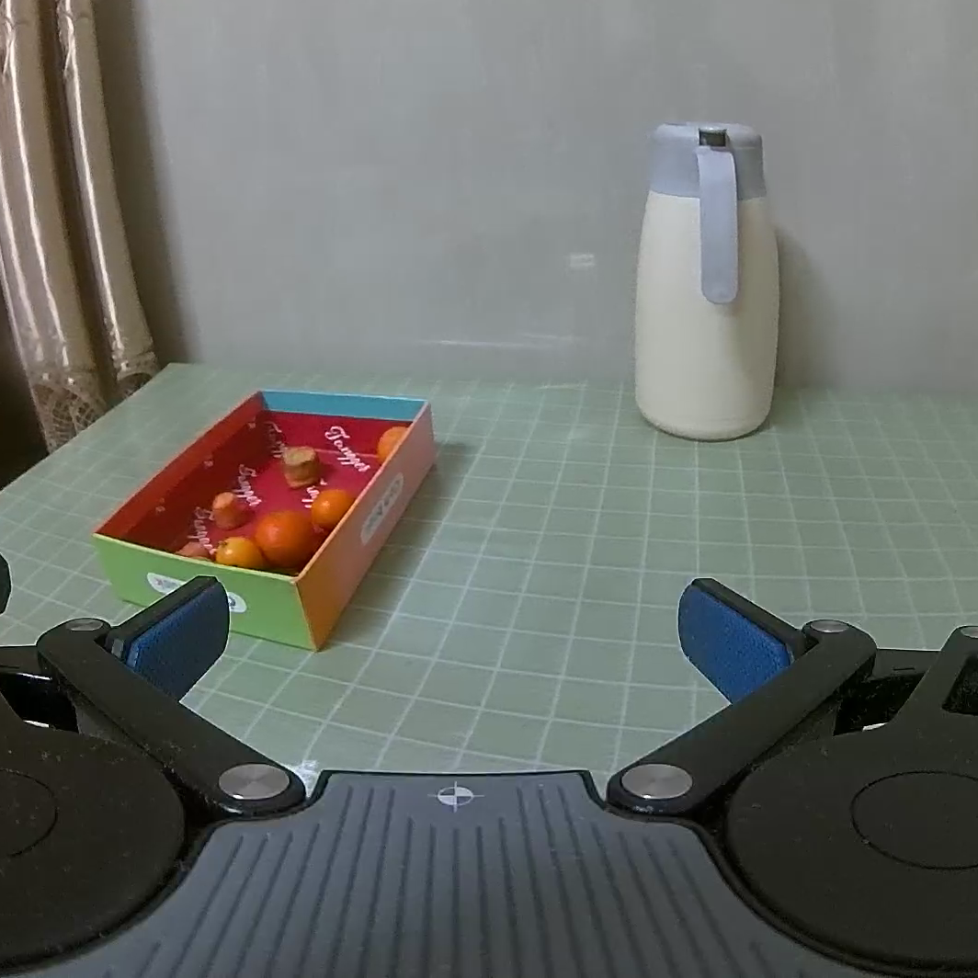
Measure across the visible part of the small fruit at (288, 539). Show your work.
True size ≈ 3.9 cm
Endpoints: (261, 549), (314, 530)
Apparent size = √((314 - 261)² + (549 - 530)²) = 56 px
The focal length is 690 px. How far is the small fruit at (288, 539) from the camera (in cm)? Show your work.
Depth = focal length × true size / apparent size = 690 × 3.9 / 56 = 48.1 cm
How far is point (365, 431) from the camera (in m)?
0.588
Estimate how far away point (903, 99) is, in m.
0.508
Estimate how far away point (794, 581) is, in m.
0.399
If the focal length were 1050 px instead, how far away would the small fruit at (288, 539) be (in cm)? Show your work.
Depth = focal length × true size / apparent size = 1050 × 3.9 / 56 = 73.1 cm
